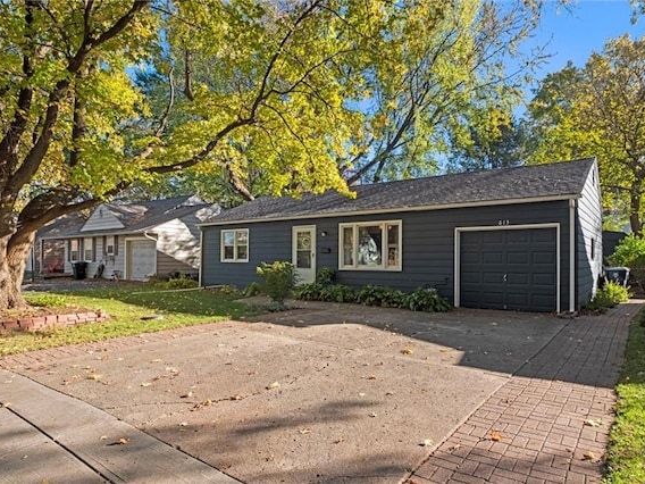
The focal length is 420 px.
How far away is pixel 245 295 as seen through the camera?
14228 millimetres

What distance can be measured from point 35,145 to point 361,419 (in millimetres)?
8128

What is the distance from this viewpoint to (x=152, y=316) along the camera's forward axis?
30.6 feet

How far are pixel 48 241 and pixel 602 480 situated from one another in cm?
3261

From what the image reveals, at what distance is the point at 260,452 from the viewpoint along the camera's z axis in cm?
308

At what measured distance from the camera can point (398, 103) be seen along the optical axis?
21366mm

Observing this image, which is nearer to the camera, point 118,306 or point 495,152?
point 118,306

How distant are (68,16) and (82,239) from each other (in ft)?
65.9

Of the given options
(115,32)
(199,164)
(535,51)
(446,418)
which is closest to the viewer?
(446,418)

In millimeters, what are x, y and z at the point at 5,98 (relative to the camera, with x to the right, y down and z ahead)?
(-6291, -2846, 8293)

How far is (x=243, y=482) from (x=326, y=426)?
1006 millimetres

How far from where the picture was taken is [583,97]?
1869 cm

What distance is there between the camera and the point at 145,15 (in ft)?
26.1

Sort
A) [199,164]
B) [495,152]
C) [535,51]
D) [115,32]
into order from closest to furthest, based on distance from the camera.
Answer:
1. [115,32]
2. [199,164]
3. [535,51]
4. [495,152]

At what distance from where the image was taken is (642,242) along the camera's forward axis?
15.1 metres

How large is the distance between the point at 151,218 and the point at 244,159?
39.9 ft

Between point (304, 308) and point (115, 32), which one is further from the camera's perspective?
point (304, 308)

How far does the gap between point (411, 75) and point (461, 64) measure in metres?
2.28

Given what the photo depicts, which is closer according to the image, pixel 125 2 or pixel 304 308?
pixel 125 2

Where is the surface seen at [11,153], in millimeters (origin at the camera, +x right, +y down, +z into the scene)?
(-6428, -1820, 8659)

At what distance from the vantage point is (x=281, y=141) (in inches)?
406

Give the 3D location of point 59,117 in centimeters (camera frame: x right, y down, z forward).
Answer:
(-562, -266, 895)

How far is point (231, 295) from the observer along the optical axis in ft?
47.1
